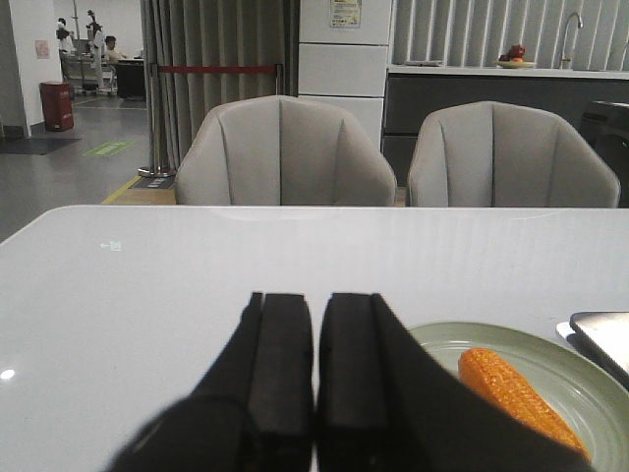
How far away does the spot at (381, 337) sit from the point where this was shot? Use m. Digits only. 0.09
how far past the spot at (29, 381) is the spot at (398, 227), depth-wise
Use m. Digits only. 0.39
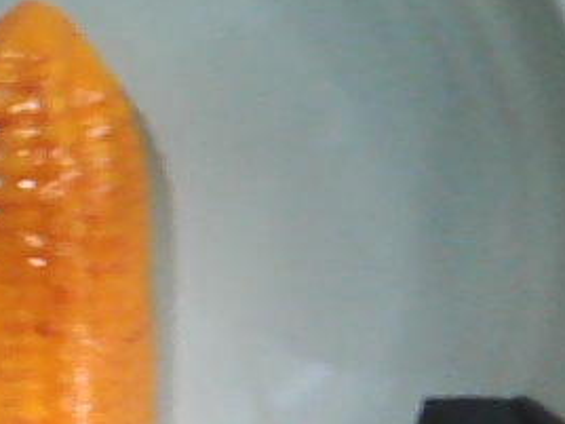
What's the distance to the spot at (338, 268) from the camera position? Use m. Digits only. 0.20
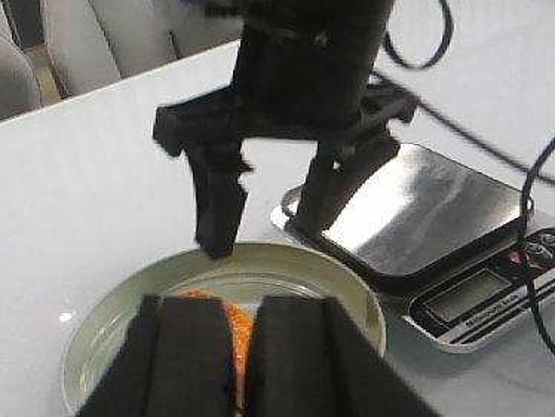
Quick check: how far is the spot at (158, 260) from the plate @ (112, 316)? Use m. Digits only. 0.05
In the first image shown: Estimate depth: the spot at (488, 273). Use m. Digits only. 0.63
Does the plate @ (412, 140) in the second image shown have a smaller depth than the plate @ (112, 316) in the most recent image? Yes
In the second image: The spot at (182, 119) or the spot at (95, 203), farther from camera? spot at (182, 119)
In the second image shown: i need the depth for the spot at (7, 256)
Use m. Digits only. 0.17
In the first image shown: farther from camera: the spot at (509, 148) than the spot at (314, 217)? Yes
